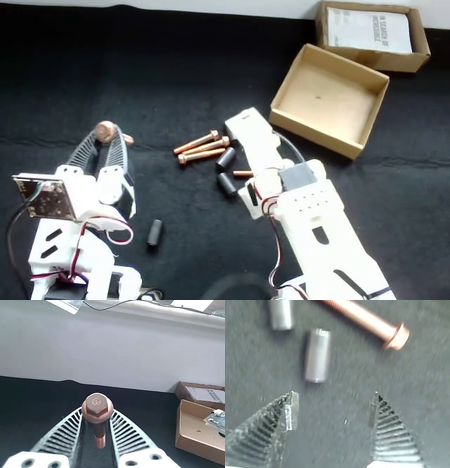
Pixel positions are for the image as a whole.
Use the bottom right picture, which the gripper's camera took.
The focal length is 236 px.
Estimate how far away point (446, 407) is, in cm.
19.1
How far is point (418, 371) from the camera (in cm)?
18.4
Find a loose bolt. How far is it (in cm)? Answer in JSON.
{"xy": [359, 313], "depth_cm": 16.5}
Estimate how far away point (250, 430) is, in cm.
9.9
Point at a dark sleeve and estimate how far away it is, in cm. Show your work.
Pixel: (317, 354)
Endpoints: (313, 383), (321, 328)
Apparent span = sqrt((321 - 313)**2 + (383 - 328)**2) = 56 px
Real span ~ 4.2 cm
Distance = focal length * real span / apparent span = 236 * 4.2 / 56 = 17.7 cm
